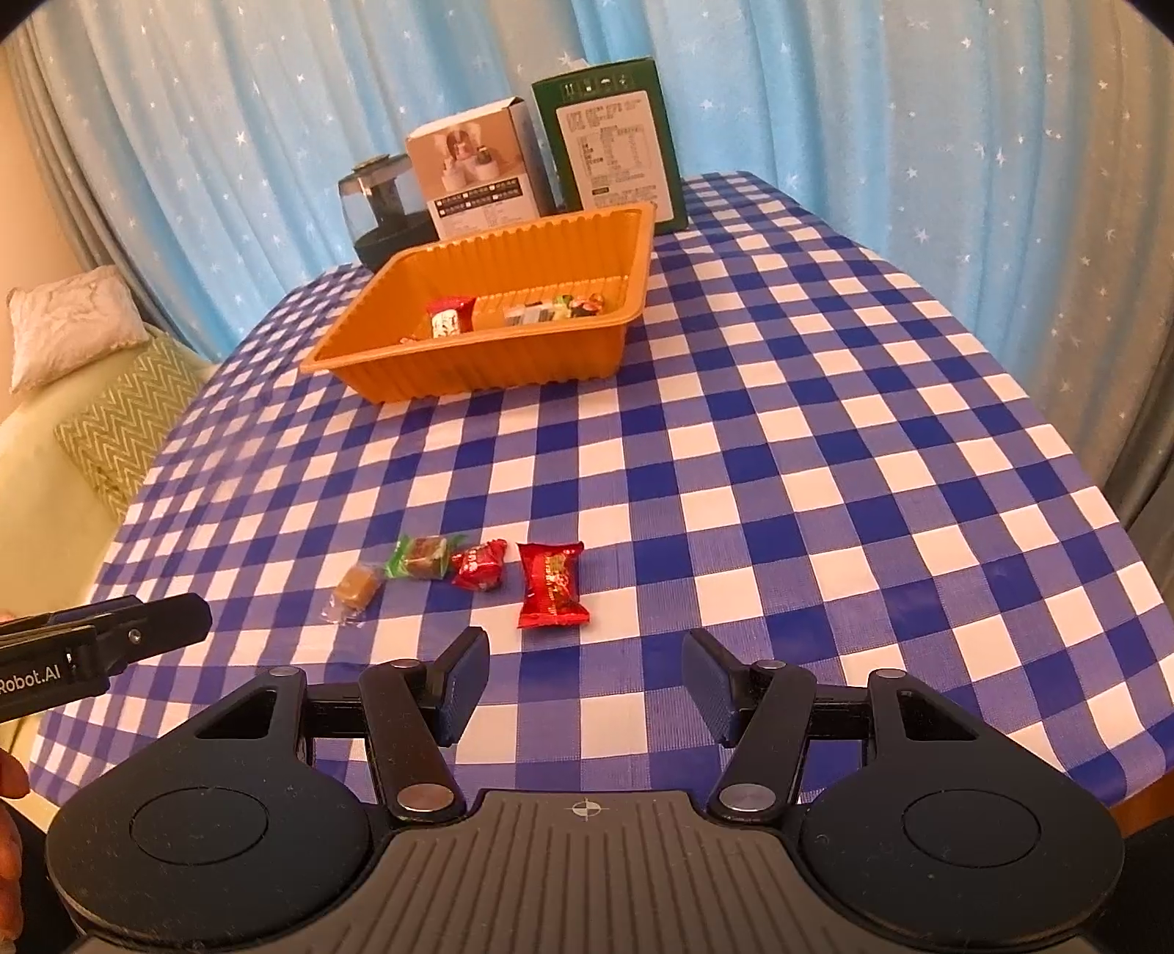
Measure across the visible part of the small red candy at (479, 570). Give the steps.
Real size: about 2.4 cm
Edges: (479, 544), (479, 591)
Apparent size = 591 - 544 = 47 px
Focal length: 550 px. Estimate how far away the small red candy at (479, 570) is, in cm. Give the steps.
Distance from the camera = focal length * real size / apparent size = 550 * 2.4 / 47 = 28.1 cm
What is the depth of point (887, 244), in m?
0.753
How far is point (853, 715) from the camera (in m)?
0.081
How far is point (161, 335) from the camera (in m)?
1.078
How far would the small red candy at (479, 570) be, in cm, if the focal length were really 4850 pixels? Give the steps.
Distance from the camera = focal length * real size / apparent size = 4850 * 2.4 / 47 = 247.7 cm
